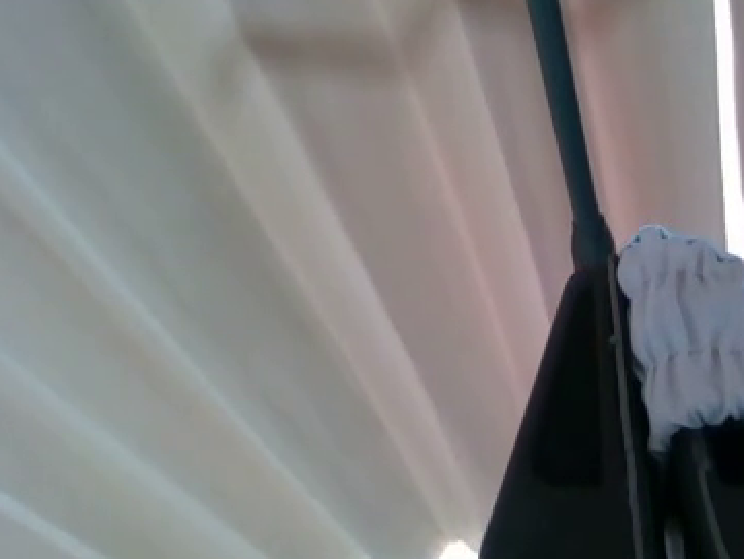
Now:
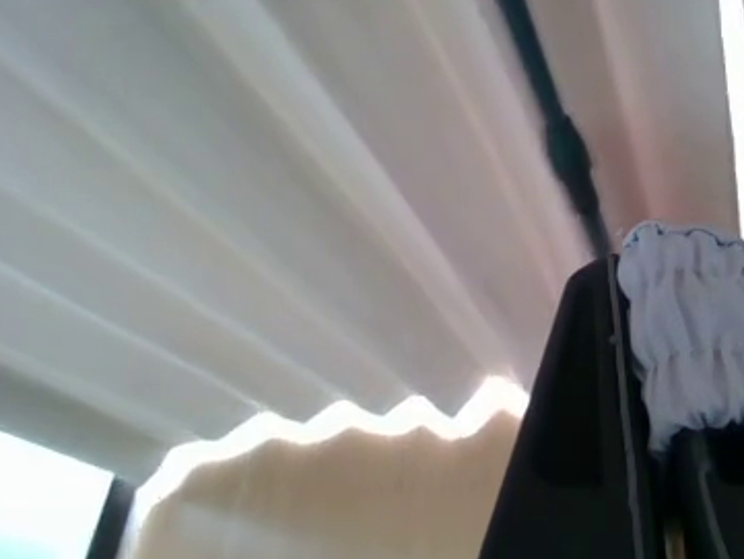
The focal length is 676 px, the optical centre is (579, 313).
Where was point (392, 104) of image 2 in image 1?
[392, 228]
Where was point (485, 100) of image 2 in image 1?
[485, 228]
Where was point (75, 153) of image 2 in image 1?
[38, 273]
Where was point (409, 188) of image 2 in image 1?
[397, 318]
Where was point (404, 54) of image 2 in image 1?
[410, 179]
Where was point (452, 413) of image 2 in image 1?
out of view
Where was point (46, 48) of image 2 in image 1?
[39, 157]
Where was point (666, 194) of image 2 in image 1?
hidden
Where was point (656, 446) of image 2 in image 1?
on the gripper
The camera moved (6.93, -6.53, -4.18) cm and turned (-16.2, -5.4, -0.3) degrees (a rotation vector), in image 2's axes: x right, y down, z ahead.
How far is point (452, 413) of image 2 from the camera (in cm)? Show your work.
Same point in image 1: out of view, so can't triangulate
Depth ≈ 145.9 cm
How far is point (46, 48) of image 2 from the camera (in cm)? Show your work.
Same point in image 1: (39, 157)
Lens distortion: small
With the camera's turn undone = (39, 157) rotated by (16.2, 5.4, 0.3) degrees = (86, -47)
Disparity in y = -47 - 48 = -95 px
Pixels from centre = -47 - 313 = -360 px
Depth = (focal length · move down - pixels from centre · move ahead) / disparity = (676 · (-6.53) - (-360) · (-4.18)) / (-95) = (-4414.28 - 1504.8) / (-95) = -5919.08 / (-95) = 62.3 cm
